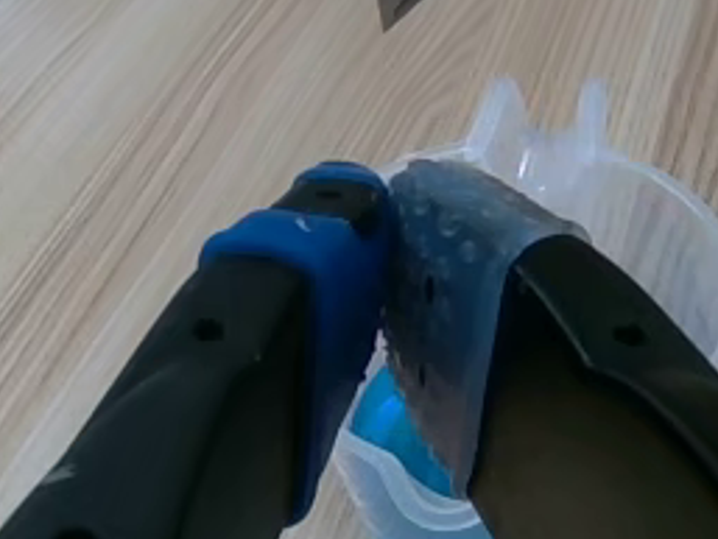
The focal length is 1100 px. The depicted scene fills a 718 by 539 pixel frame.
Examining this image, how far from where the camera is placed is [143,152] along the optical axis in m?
0.42

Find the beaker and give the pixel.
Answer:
[652, 238]

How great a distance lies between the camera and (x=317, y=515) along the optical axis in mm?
292

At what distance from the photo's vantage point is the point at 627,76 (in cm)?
39.9

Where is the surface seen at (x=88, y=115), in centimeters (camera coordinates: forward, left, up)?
(43.9, 11.1, 6.3)

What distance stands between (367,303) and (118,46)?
15.04 inches

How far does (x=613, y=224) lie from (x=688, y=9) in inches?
7.94

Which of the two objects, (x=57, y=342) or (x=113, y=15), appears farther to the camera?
(x=113, y=15)

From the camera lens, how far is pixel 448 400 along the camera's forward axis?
0.12 meters

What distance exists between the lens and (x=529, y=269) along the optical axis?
0.343 ft

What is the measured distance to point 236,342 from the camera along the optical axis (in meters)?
0.09

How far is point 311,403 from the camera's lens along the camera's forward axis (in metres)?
0.11

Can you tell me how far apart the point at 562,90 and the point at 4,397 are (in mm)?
220

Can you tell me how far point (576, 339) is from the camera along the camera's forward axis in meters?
0.10

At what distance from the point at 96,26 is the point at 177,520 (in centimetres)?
44.8

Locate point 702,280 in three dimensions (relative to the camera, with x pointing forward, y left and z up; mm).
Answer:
(228, -69, -2)

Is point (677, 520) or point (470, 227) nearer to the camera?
point (677, 520)
